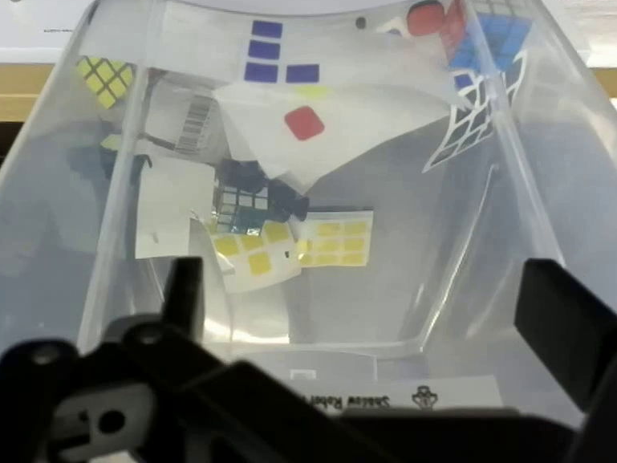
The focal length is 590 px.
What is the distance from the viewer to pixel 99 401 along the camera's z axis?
0.354 ft

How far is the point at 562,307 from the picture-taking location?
14.6 cm

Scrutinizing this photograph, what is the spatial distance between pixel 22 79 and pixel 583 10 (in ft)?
4.275

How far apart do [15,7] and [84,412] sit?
44.8 cm

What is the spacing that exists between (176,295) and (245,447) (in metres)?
0.054

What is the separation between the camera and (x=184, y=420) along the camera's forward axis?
0.313ft

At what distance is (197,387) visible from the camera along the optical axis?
0.092 metres

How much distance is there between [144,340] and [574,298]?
98 millimetres

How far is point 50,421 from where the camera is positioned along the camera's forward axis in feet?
0.290

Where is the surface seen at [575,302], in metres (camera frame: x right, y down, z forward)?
(0.061, 0.016, 0.142)

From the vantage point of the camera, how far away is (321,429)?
0.276 feet

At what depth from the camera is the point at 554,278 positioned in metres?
0.152

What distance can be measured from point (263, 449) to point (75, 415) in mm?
43

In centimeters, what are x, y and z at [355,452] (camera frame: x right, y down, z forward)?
(0.6, 2.9, 7.8)

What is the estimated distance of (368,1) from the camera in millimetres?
475

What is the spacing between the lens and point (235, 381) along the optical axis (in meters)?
0.093

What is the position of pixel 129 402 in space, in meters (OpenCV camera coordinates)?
(-0.034, 0.033, 0.110)

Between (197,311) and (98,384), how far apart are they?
31 millimetres
